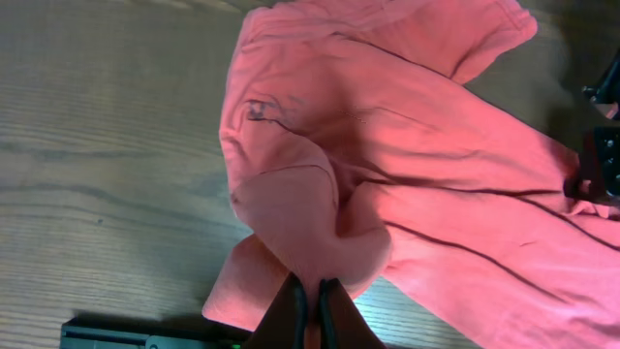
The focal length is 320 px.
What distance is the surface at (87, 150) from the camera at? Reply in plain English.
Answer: The depth of the surface at (87, 150) is 38.2 cm.
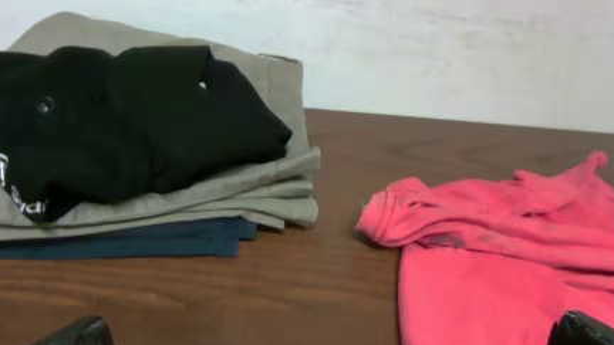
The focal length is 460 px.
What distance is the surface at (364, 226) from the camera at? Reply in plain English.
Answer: The depth of the surface at (364, 226) is 38.3 cm.
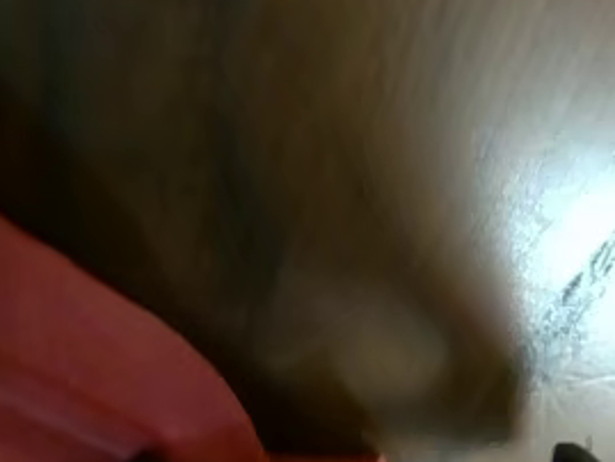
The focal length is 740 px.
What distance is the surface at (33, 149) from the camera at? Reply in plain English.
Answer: The depth of the surface at (33, 149) is 8.5 cm.
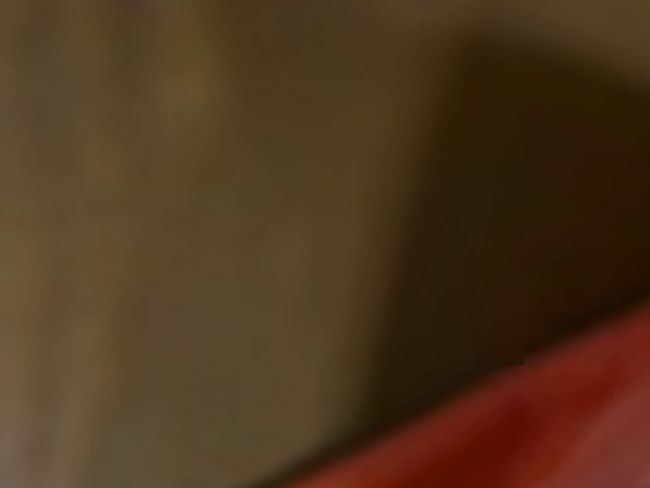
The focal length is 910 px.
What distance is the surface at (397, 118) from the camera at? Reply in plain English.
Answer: The depth of the surface at (397, 118) is 19.1 cm.
